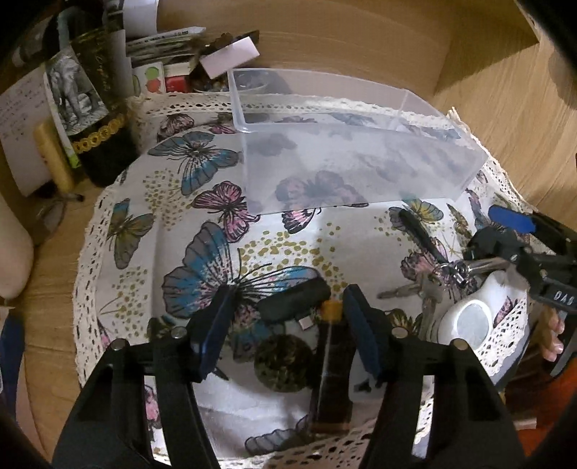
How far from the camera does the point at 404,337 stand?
0.070 metres

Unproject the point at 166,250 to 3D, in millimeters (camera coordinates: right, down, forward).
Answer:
(-82, 12, 133)

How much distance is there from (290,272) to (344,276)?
36 mm

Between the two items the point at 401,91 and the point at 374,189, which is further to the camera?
the point at 401,91

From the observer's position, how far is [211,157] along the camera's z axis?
190 millimetres

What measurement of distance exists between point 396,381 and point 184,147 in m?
0.238

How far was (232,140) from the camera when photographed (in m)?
0.217

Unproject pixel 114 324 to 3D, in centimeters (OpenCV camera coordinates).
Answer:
(-10.5, 5.5, 9.4)

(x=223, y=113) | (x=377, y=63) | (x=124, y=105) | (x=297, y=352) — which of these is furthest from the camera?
(x=377, y=63)

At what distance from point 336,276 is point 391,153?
0.094 m

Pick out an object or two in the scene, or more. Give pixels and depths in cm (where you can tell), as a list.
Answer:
- orange cap [331, 311]: 11.8 cm
- clear plastic box [346, 158]
- butterfly cloth [152, 223]: 14.5 cm
- round dark lid [283, 362]: 10.3 cm
- black stick [294, 299]: 12.7 cm

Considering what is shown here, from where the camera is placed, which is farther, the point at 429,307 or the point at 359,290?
the point at 429,307

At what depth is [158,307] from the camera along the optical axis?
0.106 metres

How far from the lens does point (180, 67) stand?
0.573ft

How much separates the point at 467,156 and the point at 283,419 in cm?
25.8

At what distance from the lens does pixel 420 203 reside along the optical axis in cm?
19.6

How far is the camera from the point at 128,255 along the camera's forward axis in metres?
0.126

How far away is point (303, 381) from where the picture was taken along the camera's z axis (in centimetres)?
9.8
